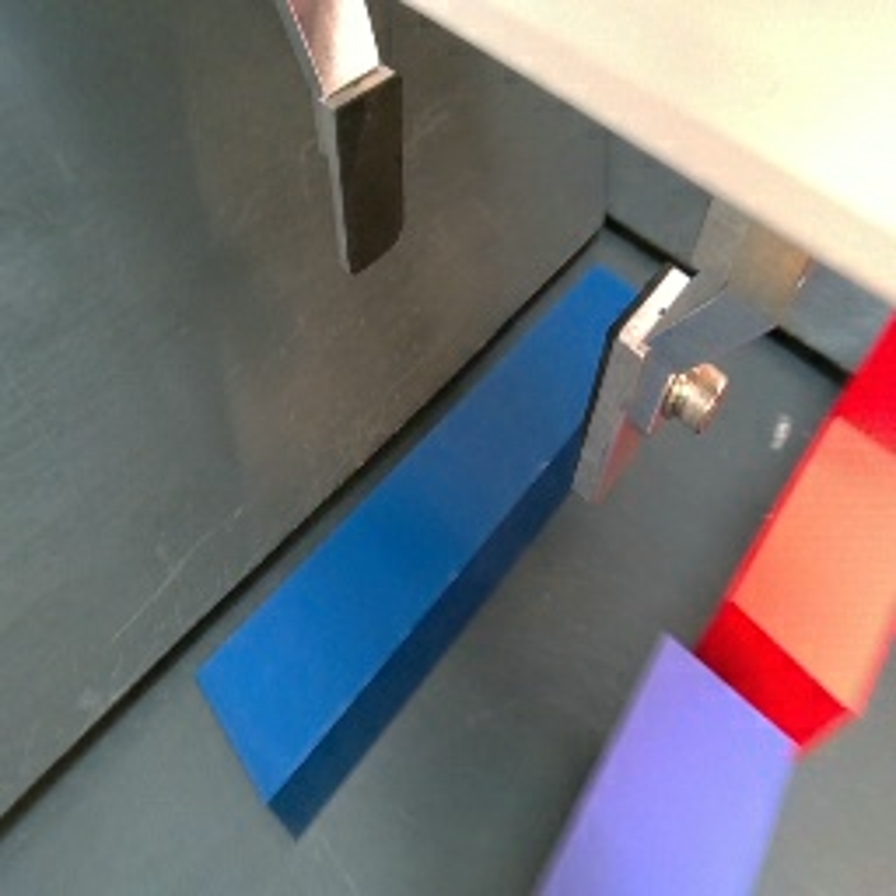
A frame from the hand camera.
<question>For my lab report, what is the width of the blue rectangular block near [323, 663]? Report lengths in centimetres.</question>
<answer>Probably around 5.0 cm.</answer>
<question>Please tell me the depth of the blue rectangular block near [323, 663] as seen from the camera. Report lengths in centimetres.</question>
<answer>Approximately 15.8 cm.</answer>
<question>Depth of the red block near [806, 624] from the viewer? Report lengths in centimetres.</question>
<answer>It's about 12.9 cm away.</answer>
